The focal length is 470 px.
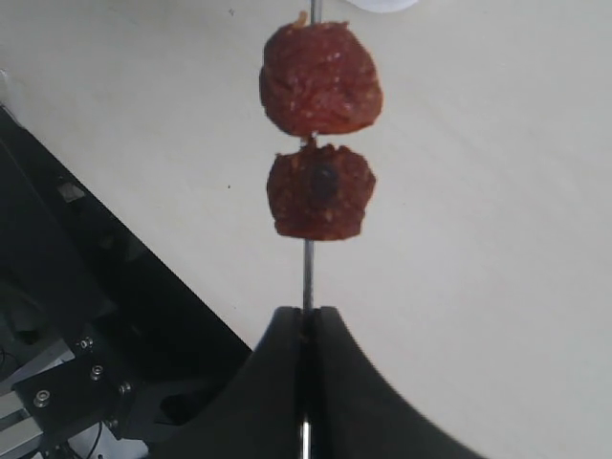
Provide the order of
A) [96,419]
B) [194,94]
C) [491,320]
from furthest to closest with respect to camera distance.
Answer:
[96,419]
[194,94]
[491,320]

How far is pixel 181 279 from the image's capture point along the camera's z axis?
0.349 meters

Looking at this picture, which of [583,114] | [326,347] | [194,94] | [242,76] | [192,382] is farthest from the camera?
[192,382]

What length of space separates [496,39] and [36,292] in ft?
1.740

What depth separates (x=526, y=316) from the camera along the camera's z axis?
0.219m

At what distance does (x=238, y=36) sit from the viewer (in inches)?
11.31

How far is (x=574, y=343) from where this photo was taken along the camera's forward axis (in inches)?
8.25

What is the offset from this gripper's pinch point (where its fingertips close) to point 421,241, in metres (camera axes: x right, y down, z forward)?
(0.060, -0.017, 0.121)

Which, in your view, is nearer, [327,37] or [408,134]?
[327,37]

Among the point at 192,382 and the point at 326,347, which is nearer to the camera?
the point at 326,347

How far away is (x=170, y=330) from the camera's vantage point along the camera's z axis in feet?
1.361

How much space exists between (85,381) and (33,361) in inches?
12.86

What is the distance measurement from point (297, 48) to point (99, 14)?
31.9 cm

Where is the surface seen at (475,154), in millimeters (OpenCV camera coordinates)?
(80, -27, 221)

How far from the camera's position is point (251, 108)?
0.290 m

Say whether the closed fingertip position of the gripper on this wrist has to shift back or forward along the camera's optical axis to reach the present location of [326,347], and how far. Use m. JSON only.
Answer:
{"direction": "back", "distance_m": 0.026}

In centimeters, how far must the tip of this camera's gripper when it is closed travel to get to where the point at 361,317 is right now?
15.4

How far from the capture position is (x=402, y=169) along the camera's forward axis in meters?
0.242

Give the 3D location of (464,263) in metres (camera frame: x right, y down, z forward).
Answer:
(0.078, 0.025, 0.231)

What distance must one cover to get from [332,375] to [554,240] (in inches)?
6.40

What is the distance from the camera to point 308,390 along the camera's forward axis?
0.110 m

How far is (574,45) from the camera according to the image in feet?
0.633

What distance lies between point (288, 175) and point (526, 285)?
0.159 m

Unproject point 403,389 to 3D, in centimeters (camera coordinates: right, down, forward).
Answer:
(5.4, 9.7, 26.0)

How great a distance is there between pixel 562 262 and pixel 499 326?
42 mm

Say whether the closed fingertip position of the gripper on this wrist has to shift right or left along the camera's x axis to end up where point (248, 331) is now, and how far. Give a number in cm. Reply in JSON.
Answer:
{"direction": "left", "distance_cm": 3.8}

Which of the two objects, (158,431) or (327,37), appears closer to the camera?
(327,37)
